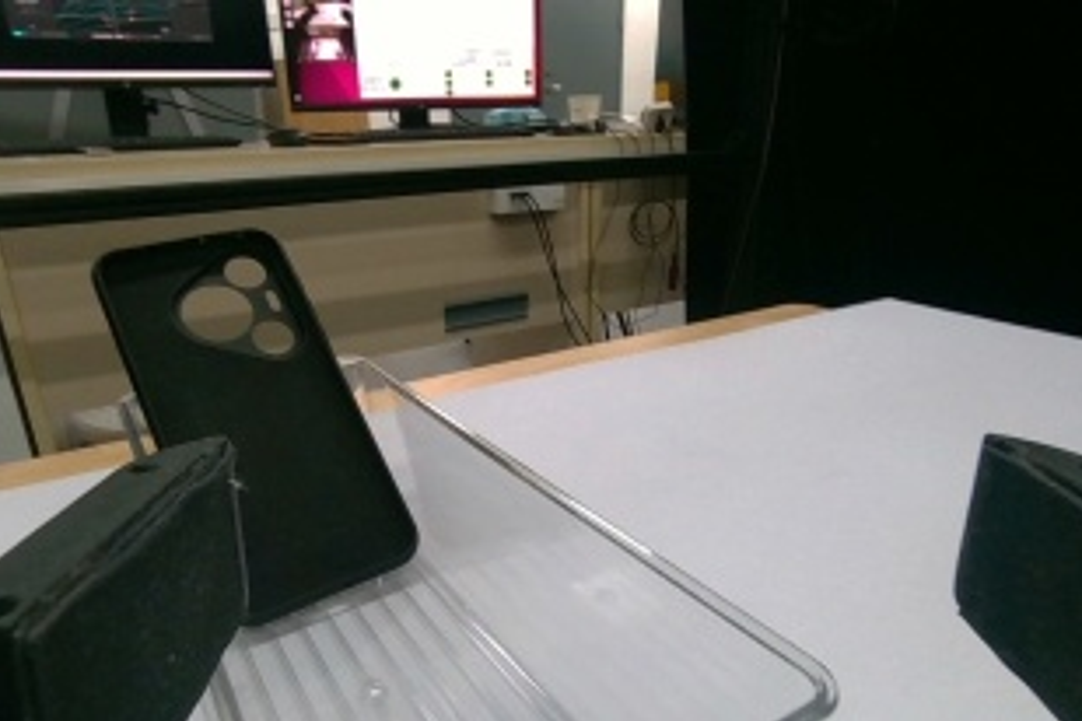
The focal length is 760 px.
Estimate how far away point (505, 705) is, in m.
0.235
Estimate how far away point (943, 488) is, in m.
0.365
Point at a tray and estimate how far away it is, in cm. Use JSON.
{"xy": [523, 691], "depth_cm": 24.1}
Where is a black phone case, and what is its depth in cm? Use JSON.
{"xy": [239, 376], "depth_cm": 30.8}
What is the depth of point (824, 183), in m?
1.304
